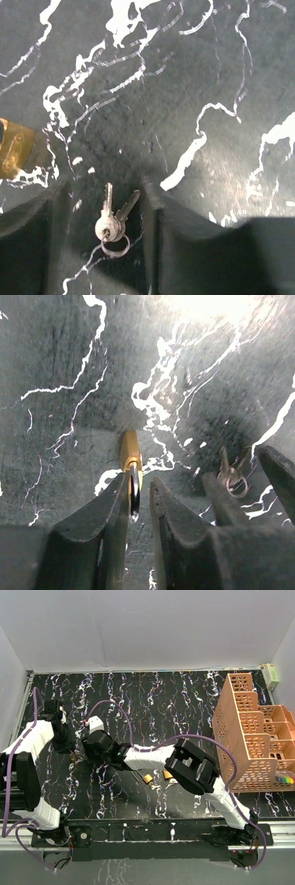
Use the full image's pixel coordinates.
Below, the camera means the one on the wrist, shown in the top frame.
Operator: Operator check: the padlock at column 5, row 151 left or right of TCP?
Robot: Left.
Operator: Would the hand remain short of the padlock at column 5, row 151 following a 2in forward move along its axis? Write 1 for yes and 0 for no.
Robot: 0
